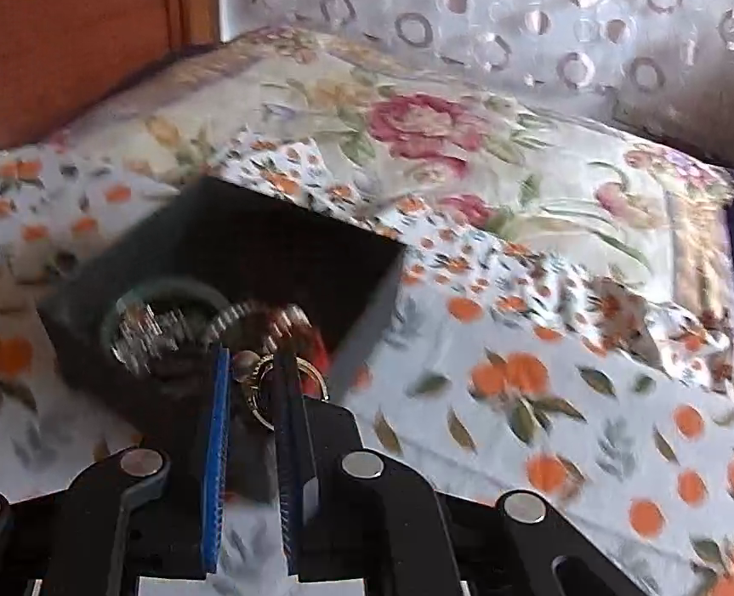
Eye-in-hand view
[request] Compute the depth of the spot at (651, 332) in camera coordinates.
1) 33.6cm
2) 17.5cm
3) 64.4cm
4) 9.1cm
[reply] 3)
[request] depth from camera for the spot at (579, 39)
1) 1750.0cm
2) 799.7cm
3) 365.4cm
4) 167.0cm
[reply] 4)
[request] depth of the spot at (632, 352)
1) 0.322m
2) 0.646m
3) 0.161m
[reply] 2)
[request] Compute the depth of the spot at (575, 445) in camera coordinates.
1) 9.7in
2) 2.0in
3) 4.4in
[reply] 1)
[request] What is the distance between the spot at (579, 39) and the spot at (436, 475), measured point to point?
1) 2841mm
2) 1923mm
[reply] 2)
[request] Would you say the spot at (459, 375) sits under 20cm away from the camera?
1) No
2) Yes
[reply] 1)
